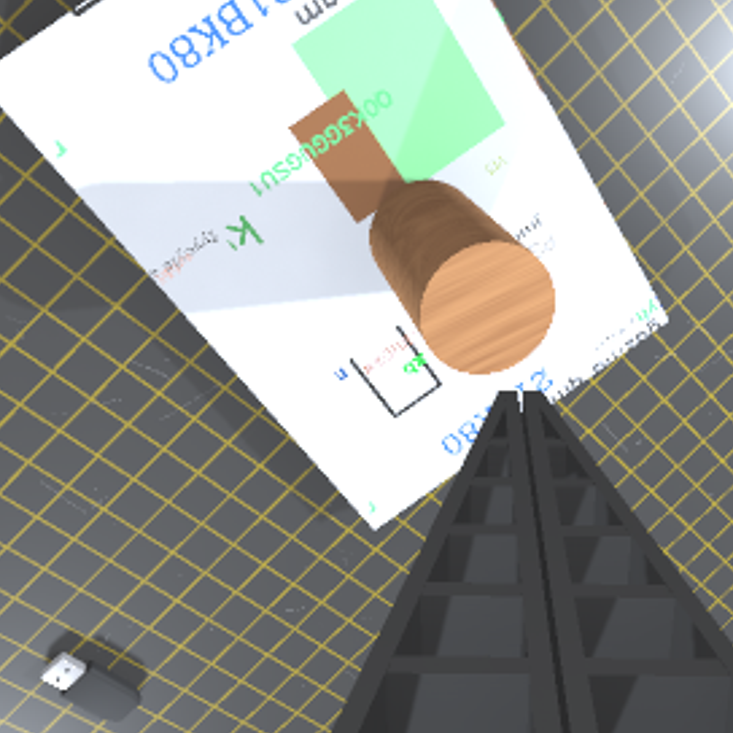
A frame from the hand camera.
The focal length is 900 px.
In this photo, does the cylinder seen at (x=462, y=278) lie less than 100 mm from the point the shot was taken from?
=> nope
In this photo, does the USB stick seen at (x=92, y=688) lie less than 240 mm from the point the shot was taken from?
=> nope
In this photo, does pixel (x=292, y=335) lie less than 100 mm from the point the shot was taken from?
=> nope
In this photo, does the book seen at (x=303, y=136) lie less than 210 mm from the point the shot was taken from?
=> nope
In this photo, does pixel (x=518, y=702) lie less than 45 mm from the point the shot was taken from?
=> nope
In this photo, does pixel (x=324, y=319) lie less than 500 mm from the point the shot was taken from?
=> yep
